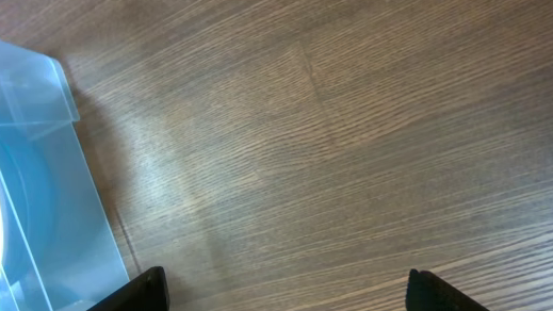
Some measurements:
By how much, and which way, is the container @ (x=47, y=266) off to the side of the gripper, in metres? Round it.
0.18 m to the left
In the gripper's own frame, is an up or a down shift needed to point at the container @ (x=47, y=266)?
down
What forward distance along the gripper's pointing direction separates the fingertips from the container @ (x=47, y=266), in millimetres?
121 mm
